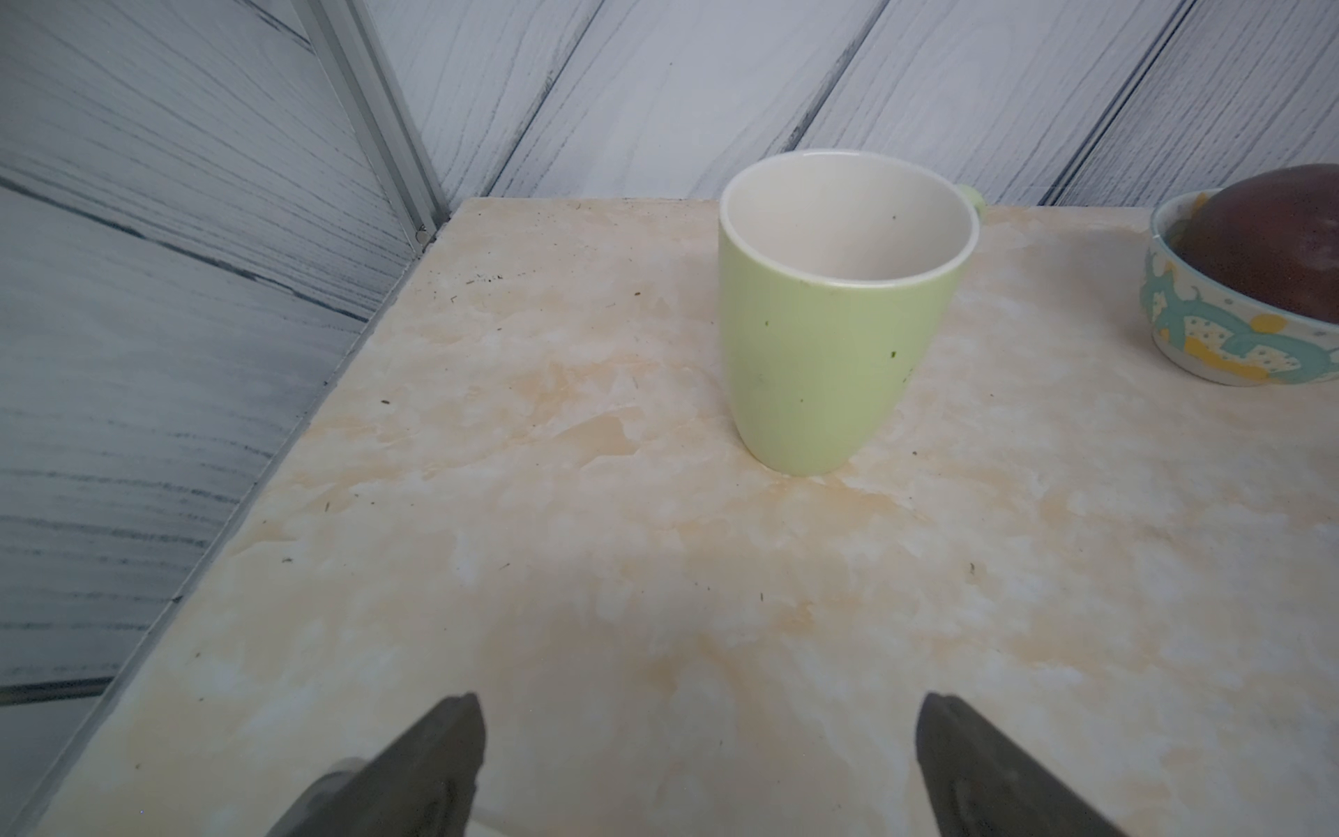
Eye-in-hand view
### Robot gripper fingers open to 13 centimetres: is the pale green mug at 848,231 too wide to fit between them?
No.

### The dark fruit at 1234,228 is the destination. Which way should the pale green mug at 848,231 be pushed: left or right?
right

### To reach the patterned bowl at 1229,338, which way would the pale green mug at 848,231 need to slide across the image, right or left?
right

